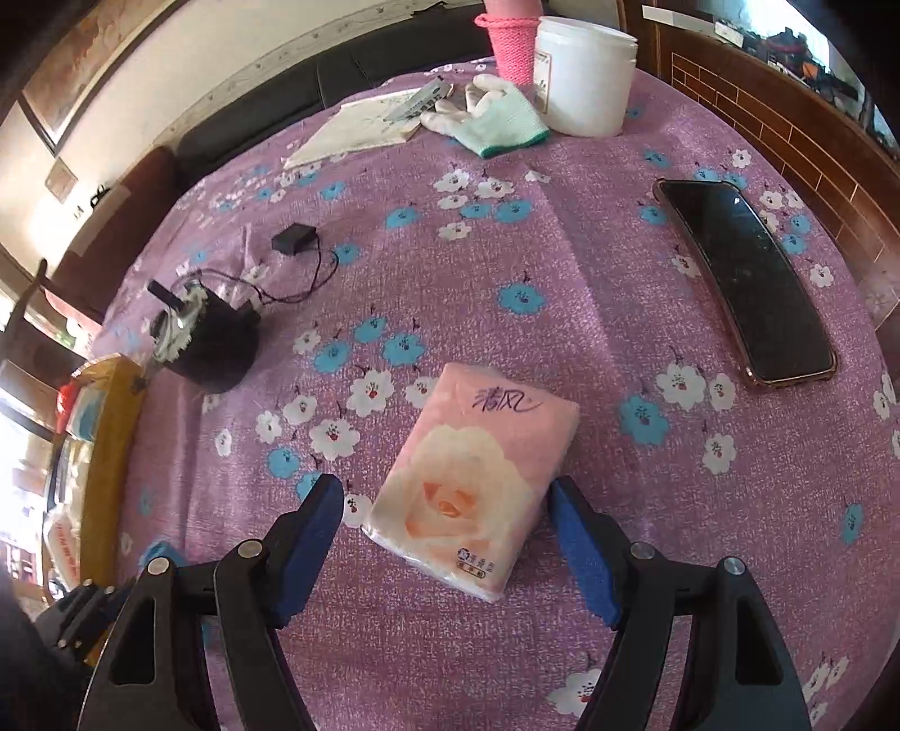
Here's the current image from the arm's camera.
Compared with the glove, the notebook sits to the left in the photo.
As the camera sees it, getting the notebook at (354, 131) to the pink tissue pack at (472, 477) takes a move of 12.3 cm right, 35.2 cm down and 22.3 cm back.
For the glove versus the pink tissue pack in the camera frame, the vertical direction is up.
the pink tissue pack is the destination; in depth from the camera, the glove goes closer
